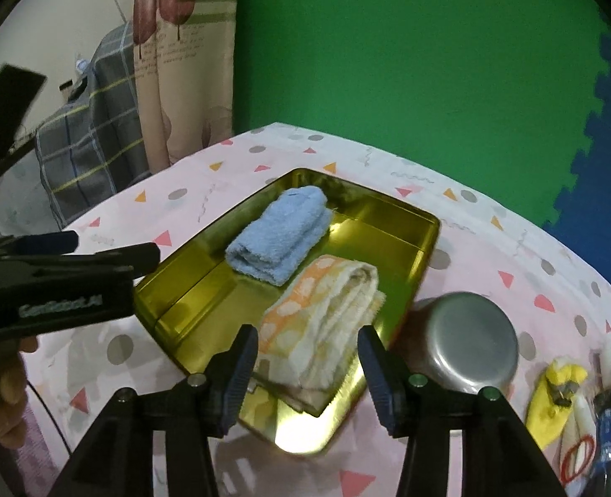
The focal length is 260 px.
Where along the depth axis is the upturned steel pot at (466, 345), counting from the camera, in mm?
That's 142 millimetres.

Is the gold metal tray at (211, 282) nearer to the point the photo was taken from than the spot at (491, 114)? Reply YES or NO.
YES

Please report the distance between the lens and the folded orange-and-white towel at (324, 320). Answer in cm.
Looks like 16.0 centimetres.

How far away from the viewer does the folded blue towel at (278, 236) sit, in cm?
Estimated at 23.1 centimetres.

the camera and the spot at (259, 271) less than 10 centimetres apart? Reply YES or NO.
NO

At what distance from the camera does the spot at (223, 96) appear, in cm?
About 53.8 centimetres.

